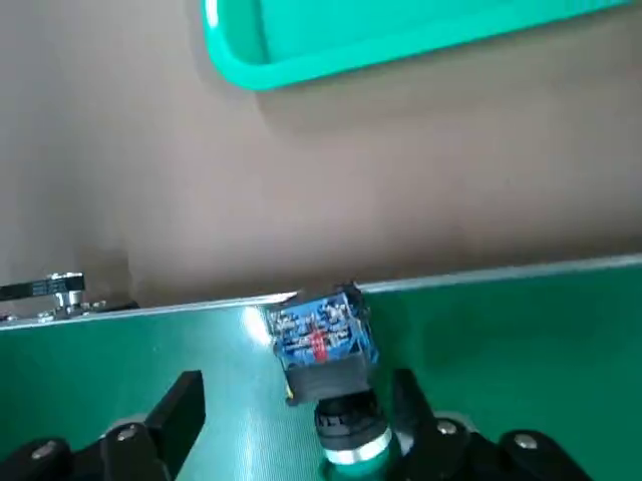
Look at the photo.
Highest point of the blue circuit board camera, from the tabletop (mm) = 99
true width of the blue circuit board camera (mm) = 38
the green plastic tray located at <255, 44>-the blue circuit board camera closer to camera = blue circuit board camera
